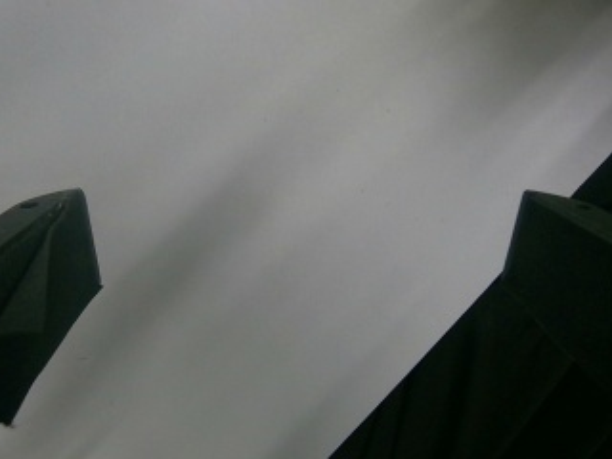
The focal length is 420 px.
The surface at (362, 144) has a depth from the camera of 7 inches.
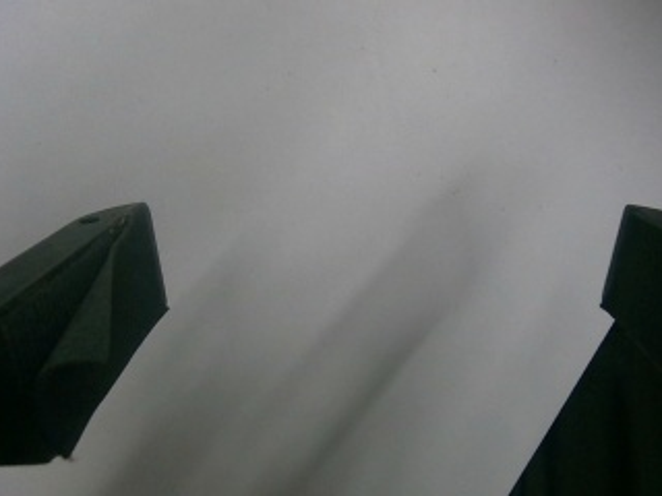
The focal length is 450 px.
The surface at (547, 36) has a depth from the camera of 6 inches.
